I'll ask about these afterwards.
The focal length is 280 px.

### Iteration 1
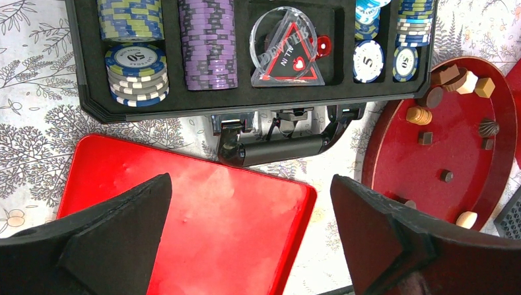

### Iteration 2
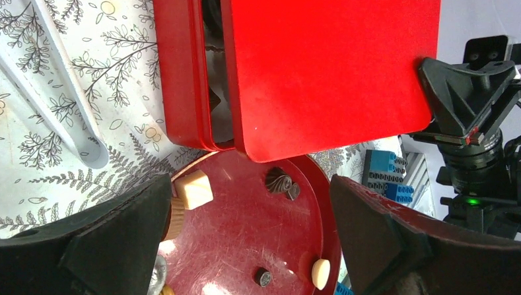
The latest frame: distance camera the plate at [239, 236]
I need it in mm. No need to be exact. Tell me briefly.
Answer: Close to 291 mm.
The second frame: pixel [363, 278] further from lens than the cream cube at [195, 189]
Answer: No
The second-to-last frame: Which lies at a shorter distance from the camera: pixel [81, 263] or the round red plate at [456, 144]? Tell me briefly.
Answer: Pixel [81, 263] is nearer.
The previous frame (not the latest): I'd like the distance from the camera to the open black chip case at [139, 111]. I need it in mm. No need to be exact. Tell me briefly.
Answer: It's 199 mm away.
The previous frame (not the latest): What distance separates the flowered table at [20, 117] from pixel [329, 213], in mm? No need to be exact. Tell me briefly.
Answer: Roughly 327 mm.
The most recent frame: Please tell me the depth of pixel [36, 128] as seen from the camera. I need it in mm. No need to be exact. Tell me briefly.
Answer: Pixel [36, 128] sits about 176 mm away.
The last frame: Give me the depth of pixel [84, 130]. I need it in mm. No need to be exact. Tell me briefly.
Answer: The camera is 195 mm from pixel [84, 130].
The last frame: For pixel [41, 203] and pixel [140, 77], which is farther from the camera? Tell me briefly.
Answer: That would be pixel [140, 77].
